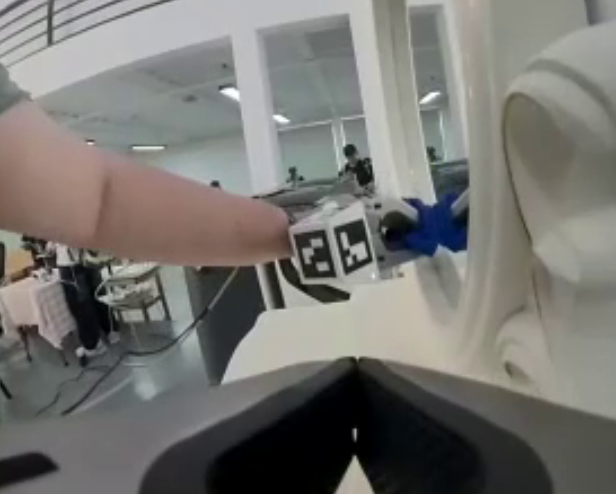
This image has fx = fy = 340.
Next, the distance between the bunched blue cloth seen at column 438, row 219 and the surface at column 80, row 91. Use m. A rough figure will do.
3.8
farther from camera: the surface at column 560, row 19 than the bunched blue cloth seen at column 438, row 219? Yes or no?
no
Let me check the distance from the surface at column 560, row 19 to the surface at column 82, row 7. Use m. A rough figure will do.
4.0
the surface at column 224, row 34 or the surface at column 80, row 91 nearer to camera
surface at column 224, row 34
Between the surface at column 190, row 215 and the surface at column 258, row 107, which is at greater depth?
surface at column 258, row 107
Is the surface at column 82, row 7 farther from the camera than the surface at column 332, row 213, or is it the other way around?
surface at column 82, row 7
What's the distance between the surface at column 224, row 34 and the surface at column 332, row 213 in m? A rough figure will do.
2.6
